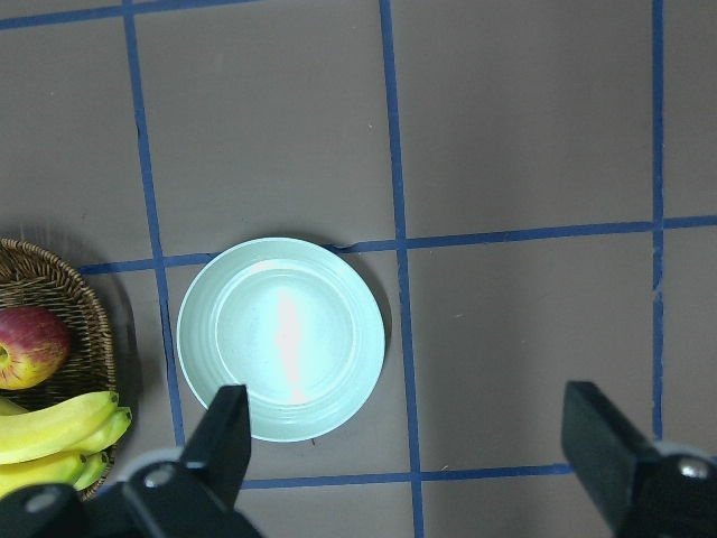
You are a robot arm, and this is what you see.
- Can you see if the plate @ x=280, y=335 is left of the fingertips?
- yes
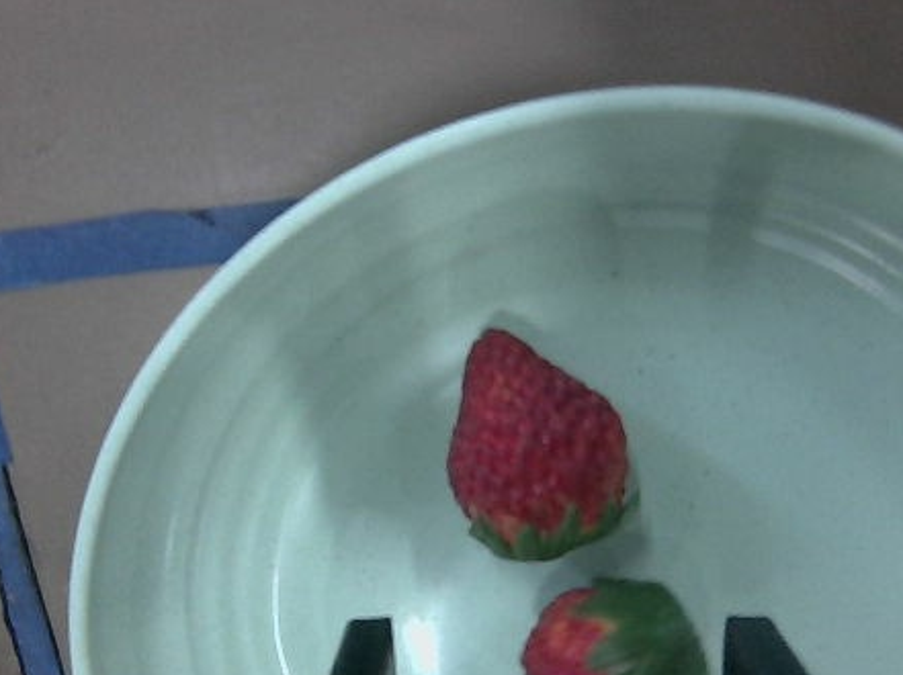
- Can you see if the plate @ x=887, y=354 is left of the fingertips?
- no
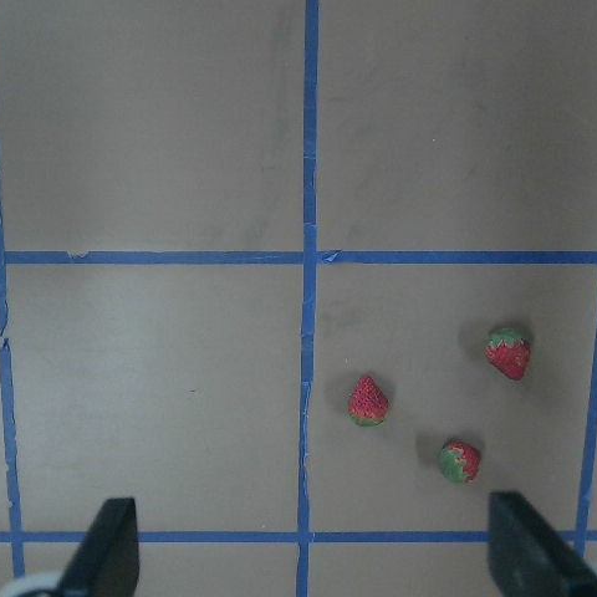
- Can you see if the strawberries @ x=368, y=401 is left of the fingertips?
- no
